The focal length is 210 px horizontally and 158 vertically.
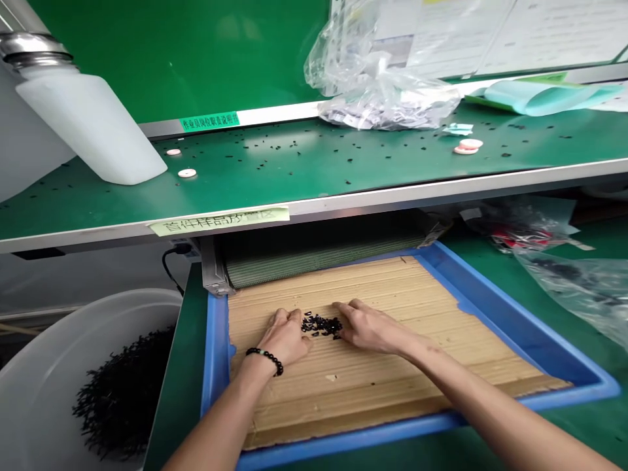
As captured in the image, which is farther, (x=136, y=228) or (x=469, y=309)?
(x=469, y=309)

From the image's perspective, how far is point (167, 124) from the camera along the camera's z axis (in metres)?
0.296

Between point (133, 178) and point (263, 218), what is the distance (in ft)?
0.491

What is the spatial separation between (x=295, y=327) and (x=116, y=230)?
33.4 centimetres

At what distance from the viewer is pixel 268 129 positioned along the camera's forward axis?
0.332 m

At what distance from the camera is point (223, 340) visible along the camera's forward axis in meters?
0.387

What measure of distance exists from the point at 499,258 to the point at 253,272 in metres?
0.658

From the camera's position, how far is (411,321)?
0.463 metres

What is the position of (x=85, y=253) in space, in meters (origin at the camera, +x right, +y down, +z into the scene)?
(-0.928, 0.100, 0.699)

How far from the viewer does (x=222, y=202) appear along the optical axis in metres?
0.161

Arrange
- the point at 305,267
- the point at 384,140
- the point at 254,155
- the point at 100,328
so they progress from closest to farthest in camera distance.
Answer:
1. the point at 254,155
2. the point at 384,140
3. the point at 305,267
4. the point at 100,328

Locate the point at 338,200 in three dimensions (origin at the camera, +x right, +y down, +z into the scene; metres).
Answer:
(0.018, -0.037, 0.171)

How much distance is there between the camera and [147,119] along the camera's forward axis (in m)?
0.372

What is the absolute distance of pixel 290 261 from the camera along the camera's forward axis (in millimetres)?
415

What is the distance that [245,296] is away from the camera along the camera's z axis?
48.0 cm

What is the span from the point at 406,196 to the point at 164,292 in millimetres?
885

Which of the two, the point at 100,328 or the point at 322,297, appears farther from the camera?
the point at 100,328

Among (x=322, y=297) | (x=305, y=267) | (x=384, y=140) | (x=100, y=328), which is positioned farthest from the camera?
(x=100, y=328)

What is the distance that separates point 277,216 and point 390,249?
0.370 m

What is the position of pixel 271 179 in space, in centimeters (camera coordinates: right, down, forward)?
(-4.1, -7.0, 19.2)

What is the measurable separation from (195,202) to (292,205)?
0.082 m

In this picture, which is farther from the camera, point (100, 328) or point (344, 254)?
point (100, 328)

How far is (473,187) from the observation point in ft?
0.624
